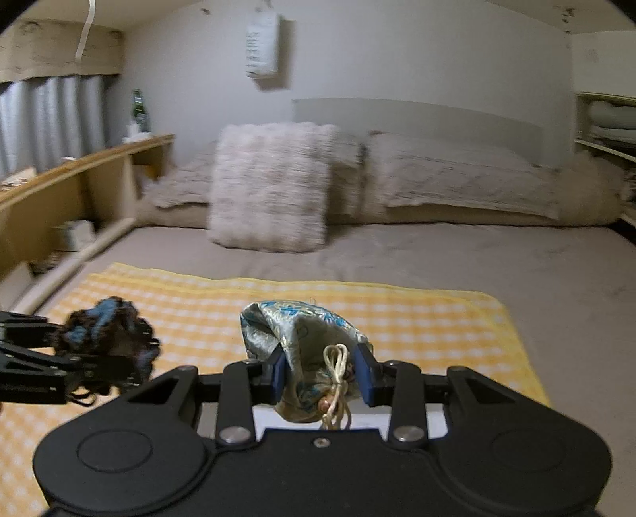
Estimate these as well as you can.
Q: What's the range from the camera to the spot at <238, 243>?
[A] 162.5 cm
[B] 683.2 cm
[C] 79.3 cm
[D] 333.2 cm
A: C
Q: What is the depth value of the spot at <409, 309>?
[A] 116.5 cm
[B] 79.5 cm
[C] 54.3 cm
[D] 37.1 cm
A: C
Q: Which one is farther, camera-wise: the spot at <542, 142> or the spot at <299, 255>?
[A] the spot at <299, 255>
[B] the spot at <542, 142>
A: B
Q: 60 cm — is the spot at <223, 360> closer than that to the camera?
[A] No
[B] Yes
A: B
Q: So which is further, the spot at <467, 390> or the spot at <377, 82>?
[A] the spot at <467, 390>
[B] the spot at <377, 82>
A: B
Q: If I drew a straight line from the spot at <467, 390> to the spot at <299, 255>, how long would it be?
[A] 163.7 cm
[B] 251.9 cm
[C] 69.1 cm
[D] 106.3 cm
A: C
